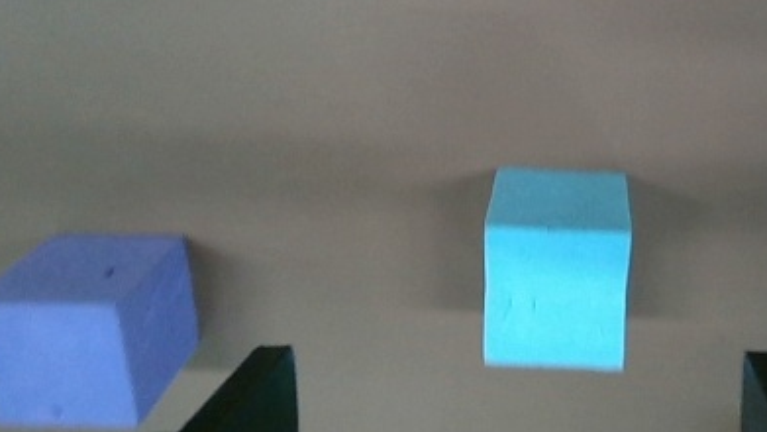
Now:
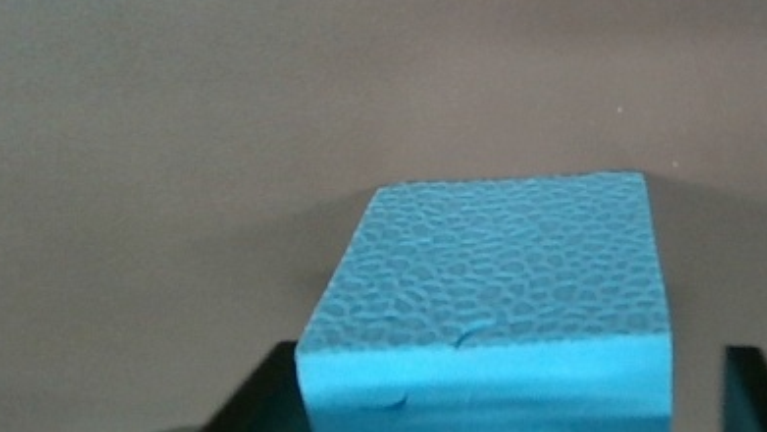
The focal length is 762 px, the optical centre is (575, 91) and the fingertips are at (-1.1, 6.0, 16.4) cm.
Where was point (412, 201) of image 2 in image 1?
[518, 176]
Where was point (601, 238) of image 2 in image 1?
[605, 198]
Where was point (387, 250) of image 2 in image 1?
[511, 193]
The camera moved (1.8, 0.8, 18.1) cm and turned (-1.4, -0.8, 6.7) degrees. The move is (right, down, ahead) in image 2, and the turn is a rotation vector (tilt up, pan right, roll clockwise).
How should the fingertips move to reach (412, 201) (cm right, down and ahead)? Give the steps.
Same point in image 1: (518, 176)
Lens distortion: small
With the camera's turn undone = (518, 176) rotated by (1.4, 0.8, -6.7) degrees = (538, 163)
Shift in x = 538 − 412 = 126 px
Pixels from centre = 538 − 575 = -37 px
Depth = (focal length × move right − pixels from centre × move ahead) / shift = (762 × 1.8 − (-37) × 18.1) / 126 = (1371.6 − (-669.7)) / 126 = 2041.3 / 126 = 16.2 cm
Right of the camera = (x − centre x) × depth / focal length = (412 − 575) × 16.2 / 762 = -3.5 cm
Down from the camera = (y − centre y) × depth / focal length = (201 − 91) × 16.2 / 762 = 2.3 cm
From the fingertips = (right, down, depth) − fingertips = (-3.5, 2.3, 16.2) − (-1.1, 6.0, 16.4) = (-2.4, -3.7, -0.2) cm
Between the fingers? no
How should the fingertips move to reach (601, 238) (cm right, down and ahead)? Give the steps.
Same point in image 1: (605, 198)
Lens distortion: small
With the camera's turn undone = (605, 198) rotated by (1.4, 0.8, -6.7) degrees = (627, 174)
Shift in y = 174 − 238 = -64 px
Pixels from centre = 174 − 91 = 83 px
Depth = (focal length × move down − pixels from centre × move ahead) / shift = (762 × 0.8 − 83 × 18.1) / (-64) = (609.6 − 1502.3) / (-64) = -892.7 / (-64) = 13.9 cm
Right of the camera = (x − centre x) × depth / focal length = (601 − 575) × 13.9 / 762 = 0.5 cm
Down from the camera = (y − centre y) × depth / focal length = (238 − 91) × 13.9 / 762 = 2.7 cm
From the fingertips = (right, down, depth) − fingertips = (0.5, 2.7, 13.9) − (-1.1, 6.0, 16.4) = (1.6, -3.3, -2.5) cm
Between the fingers? no
